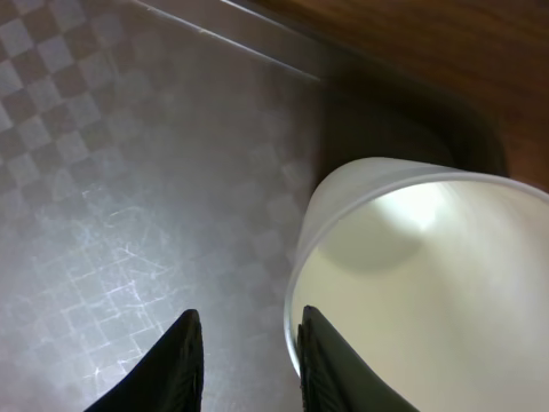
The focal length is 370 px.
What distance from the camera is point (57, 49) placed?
0.495ft

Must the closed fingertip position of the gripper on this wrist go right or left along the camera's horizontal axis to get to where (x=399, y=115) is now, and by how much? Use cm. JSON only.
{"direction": "right", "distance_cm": 6.4}

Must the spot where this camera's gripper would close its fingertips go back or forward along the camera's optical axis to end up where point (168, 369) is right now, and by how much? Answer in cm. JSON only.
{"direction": "back", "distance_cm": 3.1}

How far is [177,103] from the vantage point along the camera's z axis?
0.161m

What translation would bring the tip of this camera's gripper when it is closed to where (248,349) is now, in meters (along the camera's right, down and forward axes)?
(-0.005, 0.040, 0.097)

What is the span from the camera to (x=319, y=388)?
0.249ft

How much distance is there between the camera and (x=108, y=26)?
15.1 centimetres

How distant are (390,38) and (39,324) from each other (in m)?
0.216

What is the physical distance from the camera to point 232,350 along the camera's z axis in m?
0.191

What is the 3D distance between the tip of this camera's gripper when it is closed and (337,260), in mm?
84

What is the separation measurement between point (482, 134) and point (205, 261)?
0.463ft

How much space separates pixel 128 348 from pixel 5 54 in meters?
0.150

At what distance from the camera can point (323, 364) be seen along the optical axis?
0.242 feet

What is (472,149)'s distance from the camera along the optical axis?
0.177 m

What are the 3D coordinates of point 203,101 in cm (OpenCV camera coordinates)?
(-3.2, -4.6, 16.1)

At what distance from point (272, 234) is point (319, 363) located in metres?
0.104

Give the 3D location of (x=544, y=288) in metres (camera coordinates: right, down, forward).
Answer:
(0.070, 0.022, 0.102)

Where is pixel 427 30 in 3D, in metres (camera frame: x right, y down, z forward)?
(0.065, -0.076, 0.165)

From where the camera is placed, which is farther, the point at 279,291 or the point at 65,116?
the point at 279,291

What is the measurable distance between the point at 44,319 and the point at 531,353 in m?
0.200

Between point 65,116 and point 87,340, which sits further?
point 87,340

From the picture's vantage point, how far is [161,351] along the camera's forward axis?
2.73 inches

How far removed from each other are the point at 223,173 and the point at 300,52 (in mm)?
62

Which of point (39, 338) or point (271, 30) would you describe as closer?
point (271, 30)

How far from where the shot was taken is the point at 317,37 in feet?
0.525
